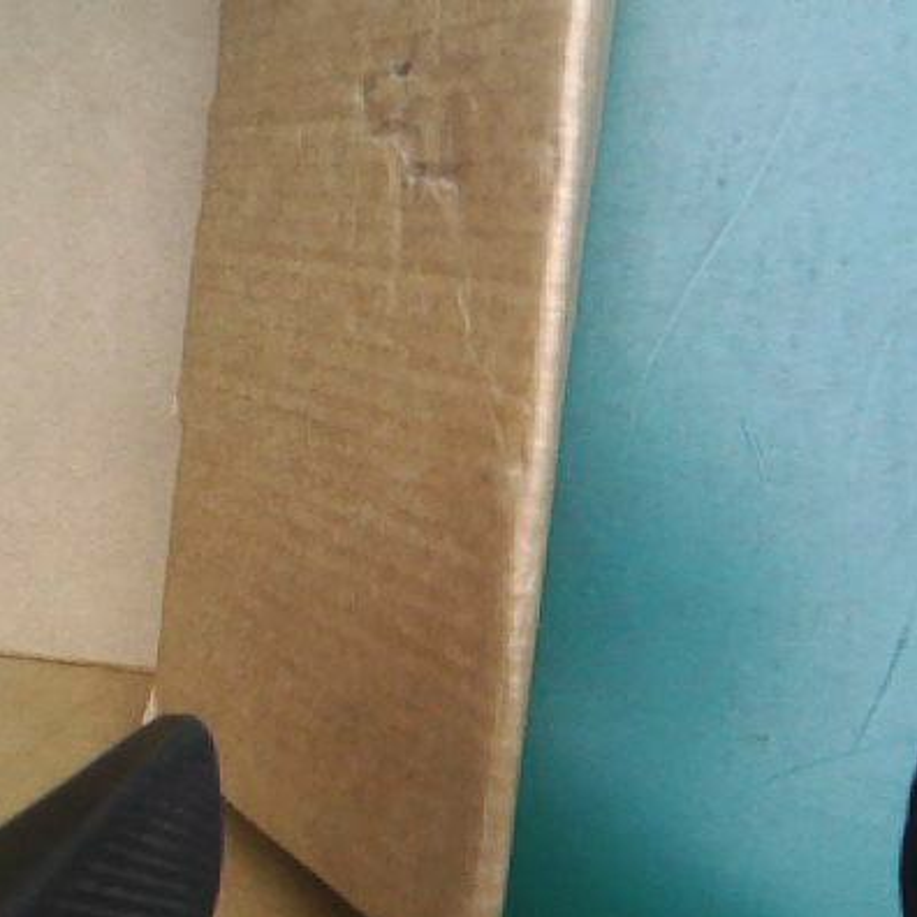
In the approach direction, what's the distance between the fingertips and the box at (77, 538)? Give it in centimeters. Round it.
about 13 cm
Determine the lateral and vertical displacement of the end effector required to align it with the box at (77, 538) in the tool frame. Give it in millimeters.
103 mm left, 22 mm down
